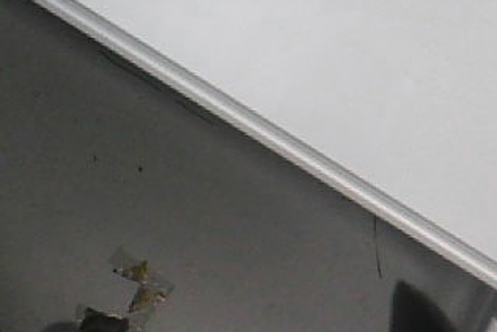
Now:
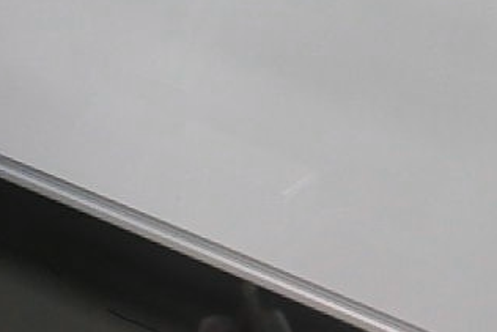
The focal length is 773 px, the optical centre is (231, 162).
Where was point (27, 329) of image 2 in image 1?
[13, 59]
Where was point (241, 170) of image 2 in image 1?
[255, 16]
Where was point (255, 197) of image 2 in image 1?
[266, 49]
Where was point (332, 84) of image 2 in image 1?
out of view
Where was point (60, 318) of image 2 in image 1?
[48, 53]
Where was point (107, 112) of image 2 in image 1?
out of view
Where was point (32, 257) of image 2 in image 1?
out of view
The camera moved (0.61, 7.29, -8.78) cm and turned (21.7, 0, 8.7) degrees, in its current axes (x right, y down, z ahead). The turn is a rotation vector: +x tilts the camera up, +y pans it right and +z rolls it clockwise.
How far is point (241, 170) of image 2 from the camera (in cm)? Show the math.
Same point in image 1: (255, 16)
Lens distortion: small
Without the rotation = (255, 16) rotated by (-21.7, 0, -8.7) degrees = (255, 309)
Shift in y = 309 − 170 = 139 px
Pixels from centre = 309 − 162 = 147 px
Depth = (focal length × move down − pixels from centre × move ahead) ÷ shift = (773 × 7.29 − 147 × (-8.78)) ÷ 139 = (5635.17 − (-1290.66)) ÷ 139 = 6925.83 ÷ 139 = 49.8 cm
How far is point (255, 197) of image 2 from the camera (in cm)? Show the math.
Same point in image 1: (266, 49)
Lens distortion: small
Without the rotation = (266, 49) rotated by (-21.7, 0, -8.7) degrees = (271, 341)
Shift in y = 341 − 197 = 144 px
Pixels from centre = 341 − 162 = 179 px
Depth = (focal length × move down − pixels from centre × move ahead) ÷ shift = (773 × 7.29 − 179 × (-8.78)) ÷ 144 = (5635.17 − (-1571.62)) ÷ 144 = 7206.79 ÷ 144 = 50.0 cm
